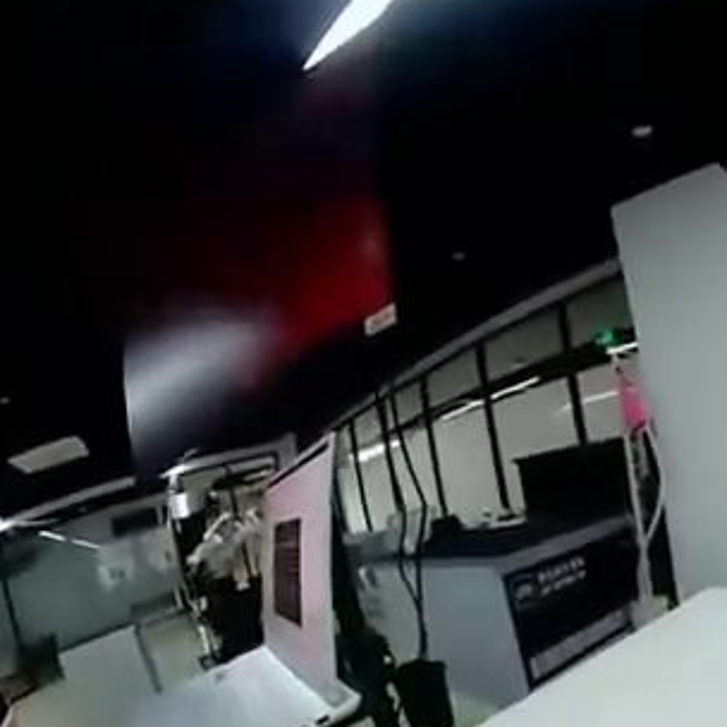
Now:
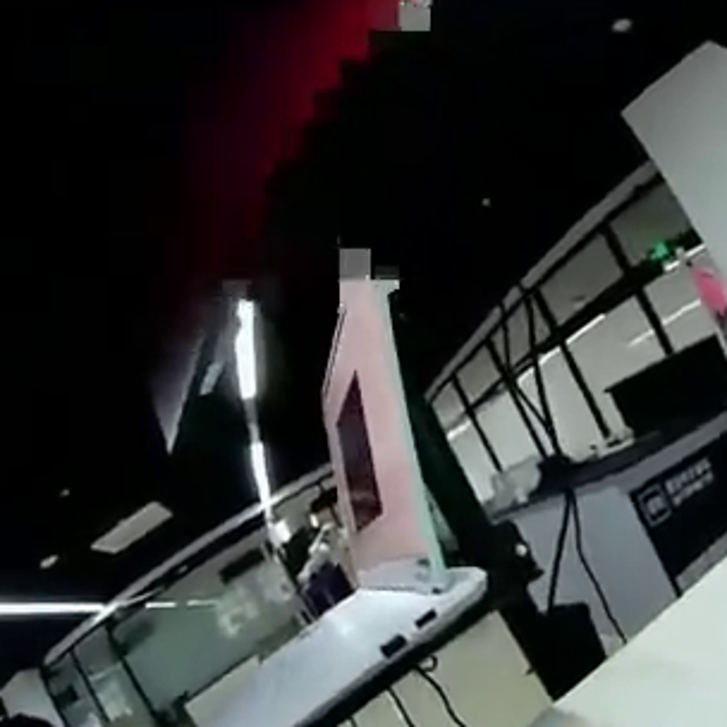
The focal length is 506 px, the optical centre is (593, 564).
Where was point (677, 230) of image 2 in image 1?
[626, 324]
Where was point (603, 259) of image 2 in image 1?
[551, 332]
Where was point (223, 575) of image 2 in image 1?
[116, 525]
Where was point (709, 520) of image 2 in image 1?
[573, 611]
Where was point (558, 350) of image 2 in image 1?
[483, 403]
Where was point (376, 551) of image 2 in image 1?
[290, 641]
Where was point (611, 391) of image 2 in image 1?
[518, 462]
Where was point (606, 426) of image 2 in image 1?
[505, 495]
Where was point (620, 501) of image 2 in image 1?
[493, 580]
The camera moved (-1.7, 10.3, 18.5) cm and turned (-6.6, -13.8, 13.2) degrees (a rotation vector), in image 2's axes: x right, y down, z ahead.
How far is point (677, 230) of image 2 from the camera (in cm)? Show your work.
In image 1: (626, 324)
Lens distortion: too large to triangulate
Estimated depth ~ 285.1 cm
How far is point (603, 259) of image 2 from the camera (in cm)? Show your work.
In image 1: (551, 332)
Lens distortion: too large to triangulate
Estimated depth ~ 335.9 cm
